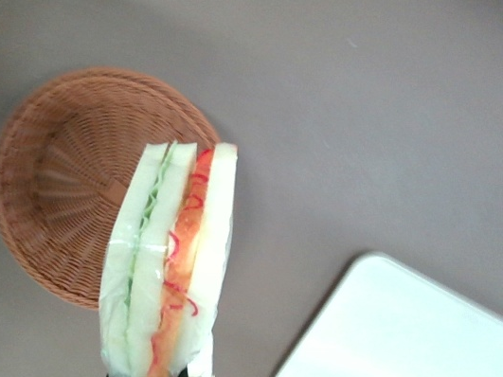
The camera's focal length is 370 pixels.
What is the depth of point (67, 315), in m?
0.533
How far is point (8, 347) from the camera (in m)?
0.547
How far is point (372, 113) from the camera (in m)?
0.456
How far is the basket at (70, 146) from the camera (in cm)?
45.5
